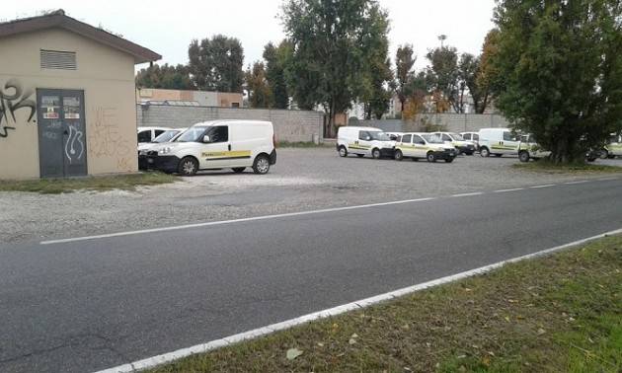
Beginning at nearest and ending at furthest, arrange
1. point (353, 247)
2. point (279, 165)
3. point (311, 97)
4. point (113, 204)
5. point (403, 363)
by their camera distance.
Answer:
point (403, 363)
point (353, 247)
point (113, 204)
point (279, 165)
point (311, 97)

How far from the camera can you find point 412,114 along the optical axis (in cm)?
5341

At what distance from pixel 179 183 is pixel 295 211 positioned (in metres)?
6.29

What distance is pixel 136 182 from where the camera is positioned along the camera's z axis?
50.5ft

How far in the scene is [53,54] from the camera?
15.3m

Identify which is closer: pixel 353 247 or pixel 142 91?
pixel 353 247

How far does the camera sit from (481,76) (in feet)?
199

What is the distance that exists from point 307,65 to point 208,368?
151 ft

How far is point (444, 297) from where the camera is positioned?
521 cm

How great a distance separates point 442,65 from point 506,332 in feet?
209

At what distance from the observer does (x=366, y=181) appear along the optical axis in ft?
59.0

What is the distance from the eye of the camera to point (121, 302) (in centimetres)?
510

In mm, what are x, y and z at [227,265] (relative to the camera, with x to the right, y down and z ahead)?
(-967, 921, 6453)

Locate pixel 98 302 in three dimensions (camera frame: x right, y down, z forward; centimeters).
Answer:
(-194, 106, 508)

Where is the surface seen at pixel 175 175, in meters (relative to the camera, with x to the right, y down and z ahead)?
(-4.52, -0.38, 18.55)

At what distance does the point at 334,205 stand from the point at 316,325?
7.56 metres

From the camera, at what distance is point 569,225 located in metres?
9.73

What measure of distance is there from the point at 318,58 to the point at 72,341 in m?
46.8

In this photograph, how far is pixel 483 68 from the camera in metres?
59.3

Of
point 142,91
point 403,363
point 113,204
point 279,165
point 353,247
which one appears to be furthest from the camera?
point 142,91

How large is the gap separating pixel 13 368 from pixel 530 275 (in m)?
4.93

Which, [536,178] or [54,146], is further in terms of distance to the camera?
[536,178]

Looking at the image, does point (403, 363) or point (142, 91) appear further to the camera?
point (142, 91)
